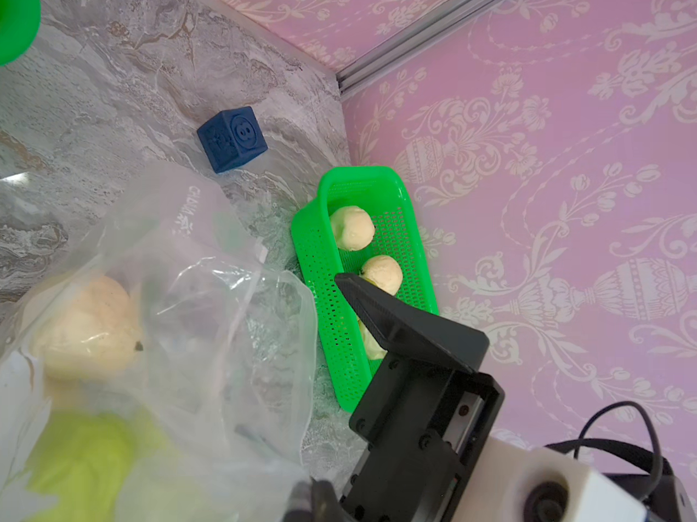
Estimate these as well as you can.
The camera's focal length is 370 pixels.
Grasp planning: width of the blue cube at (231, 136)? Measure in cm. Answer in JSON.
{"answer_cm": 7.3}

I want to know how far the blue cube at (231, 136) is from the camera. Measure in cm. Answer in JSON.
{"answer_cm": 43.4}

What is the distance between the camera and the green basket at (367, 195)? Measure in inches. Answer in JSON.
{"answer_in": 26.0}

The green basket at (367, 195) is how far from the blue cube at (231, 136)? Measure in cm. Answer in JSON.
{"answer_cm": 29.7}

